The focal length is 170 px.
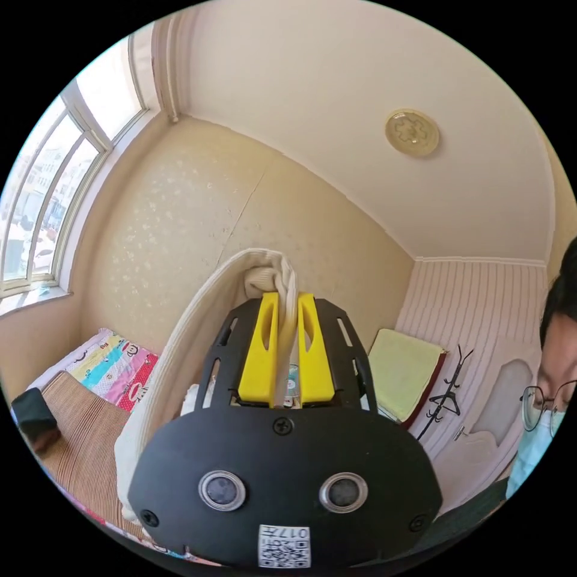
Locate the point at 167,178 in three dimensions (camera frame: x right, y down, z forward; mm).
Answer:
(-1159, -1093, 1111)

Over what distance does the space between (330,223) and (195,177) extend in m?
1.480

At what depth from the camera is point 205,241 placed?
4.300 feet

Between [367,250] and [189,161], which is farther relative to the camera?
[367,250]

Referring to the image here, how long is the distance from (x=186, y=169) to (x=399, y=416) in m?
3.229

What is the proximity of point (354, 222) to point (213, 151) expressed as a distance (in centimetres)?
177.9

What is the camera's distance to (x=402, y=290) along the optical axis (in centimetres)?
227.3

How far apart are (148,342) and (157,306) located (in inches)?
13.85

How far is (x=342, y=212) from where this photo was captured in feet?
5.929

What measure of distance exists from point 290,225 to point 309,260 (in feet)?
1.295

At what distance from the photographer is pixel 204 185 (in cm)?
125.4

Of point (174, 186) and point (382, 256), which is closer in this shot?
point (174, 186)

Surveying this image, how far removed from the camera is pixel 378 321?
2.109m

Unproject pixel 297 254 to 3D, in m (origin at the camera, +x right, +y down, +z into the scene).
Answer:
(0.064, -0.392, 1.630)

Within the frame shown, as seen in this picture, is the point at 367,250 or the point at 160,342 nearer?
the point at 160,342

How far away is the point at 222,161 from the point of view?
1283mm

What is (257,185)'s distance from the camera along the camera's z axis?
56.42 inches

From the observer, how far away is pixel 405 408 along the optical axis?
1255mm

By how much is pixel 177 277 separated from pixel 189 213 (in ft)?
1.894

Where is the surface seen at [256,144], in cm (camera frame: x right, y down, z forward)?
(-37.6, -163.9, 139.0)

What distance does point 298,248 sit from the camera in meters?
1.631
